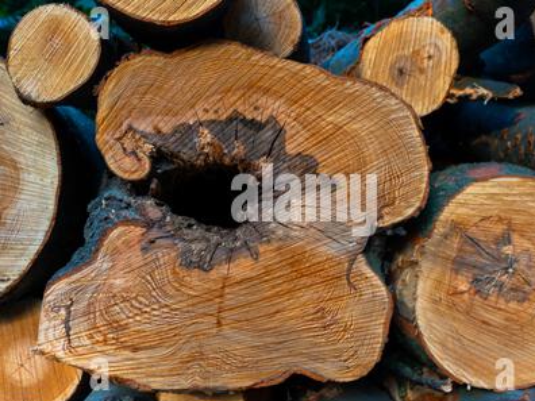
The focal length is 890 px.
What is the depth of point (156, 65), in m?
1.65
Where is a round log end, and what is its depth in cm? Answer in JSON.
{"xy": [53, 54], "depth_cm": 168.1}
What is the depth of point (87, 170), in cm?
194.0
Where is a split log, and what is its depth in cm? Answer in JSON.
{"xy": [215, 258], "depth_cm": 159.9}
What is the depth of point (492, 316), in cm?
163.6
